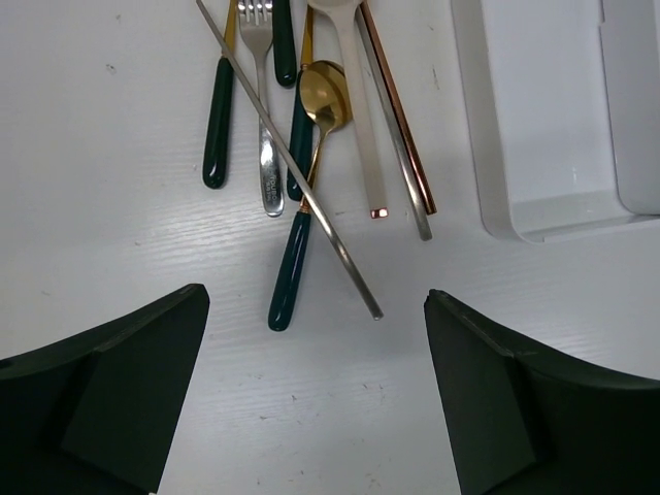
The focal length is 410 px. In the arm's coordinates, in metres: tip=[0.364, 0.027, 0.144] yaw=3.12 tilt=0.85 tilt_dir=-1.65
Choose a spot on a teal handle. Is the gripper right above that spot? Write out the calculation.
Teal handle: pixel (285, 293)
Spot straight below the gripper: (311, 268)
Offset right in the image ≈ -0.018 m
Offset up in the image ≈ -0.015 m
Image right, in the arm's axes = (cos(yaw), sin(yaw)) = (cos(3.12), sin(3.12)) = (-1.000, 0.022)
Image up, in the arm's axes = (-sin(yaw), cos(yaw)) = (-0.022, -1.000)
Move = offset right × image right + offset up × image up = -0.018 × (-1.000, 0.022) + (-0.015) × (-0.022, -1.000) = (0.018, 0.015) m
New position = tip + move = (0.364, 0.027) + (0.018, 0.015) = (0.382, 0.042) m
Length of the move = √(0.018² + 0.015²) = 0.023 m
Lined up (within 0.02 m)? 0.023 ≥ 0.02, so no
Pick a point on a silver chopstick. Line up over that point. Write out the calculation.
Silver chopstick: pixel (317, 208)
Spot straight below the gripper: (311, 268)
Offset right in the image ≈ 0.004 m
Offset up in the image ≈ 0.040 m
Image right, in the arm's axes = (cos(yaw), sin(yaw)) = (cos(3.12), sin(3.12)) = (-1.000, 0.022)
Image up, in the arm's axes = (-sin(yaw), cos(yaw)) = (-0.022, -1.000)
Move = offset right × image right + offset up × image up = 0.004 × (-1.000, 0.022) + 0.040 × (-0.022, -1.000) = (-0.005, -0.040) m
New position = tip + move = (0.364, 0.027) + (-0.005, -0.040) = (0.359, -0.013) m
Length of the move = √((-0.005)² + (-0.040)²) = 0.040 m
Already lined up (within 0.02 m)? 0.040 ≥ 0.02, so no
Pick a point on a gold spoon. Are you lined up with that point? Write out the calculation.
Gold spoon: pixel (324, 90)
Spot straight below the gripper: (311, 268)
Offset right in the image ≈ 0.008 m
Offset up in the image ≈ 0.117 m
Image right, in the arm's axes = (cos(yaw), sin(yaw)) = (cos(3.12), sin(3.12)) = (-1.000, 0.022)
Image up, in the arm's axes = (-sin(yaw), cos(yaw)) = (-0.022, -1.000)
Move = offset right × image right + offset up × image up = 0.008 × (-1.000, 0.022) + 0.117 × (-0.022, -1.000) = (-0.011, -0.117) m
New position = tip + move = (0.364, 0.027) + (-0.011, -0.117) = (0.353, -0.090) m
Length of the move = √((-0.011)² + (-0.117)²) = 0.118 m
Lined up (within 0.02 m)? 0.118 ≥ 0.02, so no
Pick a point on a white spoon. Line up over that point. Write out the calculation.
White spoon: pixel (344, 23)
Spot straight below the gripper: (311, 268)
Offset right in the image ≈ 0.020 m
Offset up in the image ≈ 0.151 m
Image right, in the arm's axes = (cos(yaw), sin(yaw)) = (cos(3.12), sin(3.12)) = (-1.000, 0.022)
Image up, in the arm's axes = (-sin(yaw), cos(yaw)) = (-0.022, -1.000)
Move = offset right × image right + offset up × image up = 0.020 × (-1.000, 0.022) + 0.151 × (-0.022, -1.000) = (-0.023, -0.151) m
New position = tip + move = (0.364, 0.027) + (-0.023, -0.151) = (0.341, -0.124) m
Length of the move = √((-0.023)² + (-0.151)²) = 0.153 m
Already lined up (within 0.02 m)? 0.153 ≥ 0.02, so no
